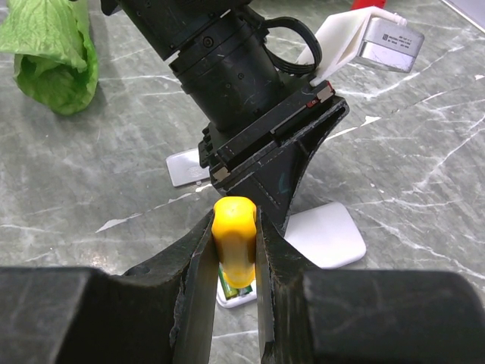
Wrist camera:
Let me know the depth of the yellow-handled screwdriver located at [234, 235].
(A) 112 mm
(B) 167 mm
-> A
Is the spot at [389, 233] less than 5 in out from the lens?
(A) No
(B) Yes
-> A
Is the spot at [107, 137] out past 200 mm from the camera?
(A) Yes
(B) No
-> A
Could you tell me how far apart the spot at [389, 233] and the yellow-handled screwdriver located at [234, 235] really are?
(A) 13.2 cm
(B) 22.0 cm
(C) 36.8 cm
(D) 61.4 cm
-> B
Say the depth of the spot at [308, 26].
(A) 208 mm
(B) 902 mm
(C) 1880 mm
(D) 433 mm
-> D
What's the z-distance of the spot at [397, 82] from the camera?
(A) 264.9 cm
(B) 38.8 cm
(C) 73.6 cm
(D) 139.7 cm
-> B
